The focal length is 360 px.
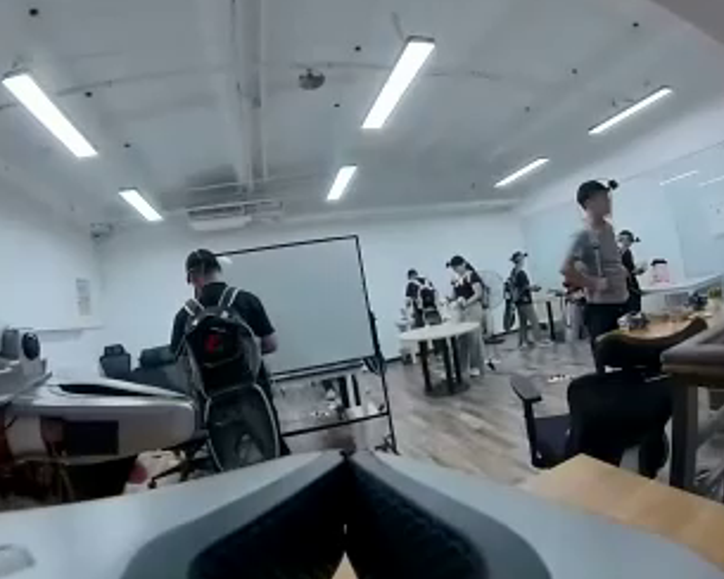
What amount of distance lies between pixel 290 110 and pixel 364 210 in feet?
7.71

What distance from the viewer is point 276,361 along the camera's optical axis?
2506mm

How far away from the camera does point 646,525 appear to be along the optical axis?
1.571ft

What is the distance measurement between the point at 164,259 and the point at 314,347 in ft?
14.12

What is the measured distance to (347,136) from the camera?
16.229 feet

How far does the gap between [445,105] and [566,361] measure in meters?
3.83

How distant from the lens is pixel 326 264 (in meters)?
2.61

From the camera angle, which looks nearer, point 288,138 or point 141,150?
point 141,150

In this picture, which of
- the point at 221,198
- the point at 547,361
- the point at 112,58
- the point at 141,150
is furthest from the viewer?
the point at 221,198

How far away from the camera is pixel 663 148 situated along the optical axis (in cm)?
413.5

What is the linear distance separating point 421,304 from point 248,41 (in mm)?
3829

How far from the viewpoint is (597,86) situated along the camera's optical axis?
14.508 feet

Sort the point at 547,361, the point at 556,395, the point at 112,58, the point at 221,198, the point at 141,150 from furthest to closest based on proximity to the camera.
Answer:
the point at 221,198, the point at 547,361, the point at 141,150, the point at 556,395, the point at 112,58

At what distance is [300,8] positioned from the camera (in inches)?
97.97

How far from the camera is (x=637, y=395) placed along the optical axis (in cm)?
96.7

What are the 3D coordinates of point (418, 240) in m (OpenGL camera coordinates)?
(0.988, 0.845, -6.150)

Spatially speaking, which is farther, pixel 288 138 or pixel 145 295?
pixel 145 295

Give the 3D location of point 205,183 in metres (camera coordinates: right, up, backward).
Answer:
(-2.431, 1.645, -5.182)

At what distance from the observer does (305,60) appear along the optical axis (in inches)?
124.74

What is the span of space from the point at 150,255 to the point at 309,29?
450.2 cm

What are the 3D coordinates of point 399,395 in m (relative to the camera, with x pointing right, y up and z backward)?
(0.480, -1.330, -4.412)

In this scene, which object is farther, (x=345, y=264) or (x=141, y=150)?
(x=141, y=150)

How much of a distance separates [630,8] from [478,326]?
4054mm
